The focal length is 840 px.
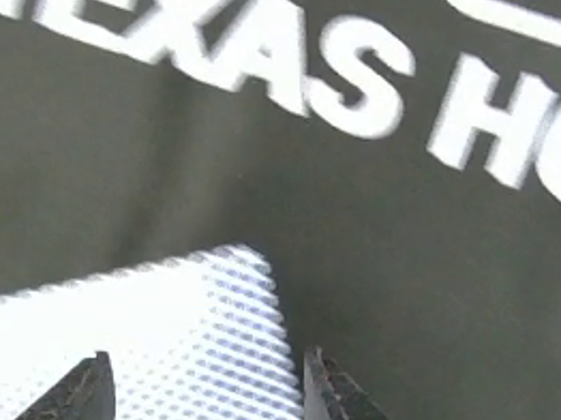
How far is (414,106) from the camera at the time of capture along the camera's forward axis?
0.186m

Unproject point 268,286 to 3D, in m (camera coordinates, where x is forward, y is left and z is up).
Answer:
(0.194, 0.003, -0.018)

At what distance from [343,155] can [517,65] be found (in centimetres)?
4.1

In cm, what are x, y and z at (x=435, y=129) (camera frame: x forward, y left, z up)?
(18.6, -3.3, 1.7)

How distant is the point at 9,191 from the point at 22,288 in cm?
2.3

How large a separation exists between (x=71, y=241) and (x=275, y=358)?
5.6 centimetres

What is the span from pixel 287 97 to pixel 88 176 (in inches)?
1.95

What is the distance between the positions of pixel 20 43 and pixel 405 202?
0.095 meters

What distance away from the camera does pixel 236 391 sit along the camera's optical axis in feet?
0.651

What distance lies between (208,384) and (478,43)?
0.322ft

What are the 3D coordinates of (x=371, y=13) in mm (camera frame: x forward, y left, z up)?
(184, -19, 42)

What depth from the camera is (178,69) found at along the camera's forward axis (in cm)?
18.9

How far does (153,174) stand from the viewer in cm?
19.3

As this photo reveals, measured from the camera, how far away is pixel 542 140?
7.24 inches

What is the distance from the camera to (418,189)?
18.8 cm

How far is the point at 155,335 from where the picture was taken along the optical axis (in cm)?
19.9

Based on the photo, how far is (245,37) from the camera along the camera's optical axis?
0.187 m

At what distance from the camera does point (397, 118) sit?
0.186 meters
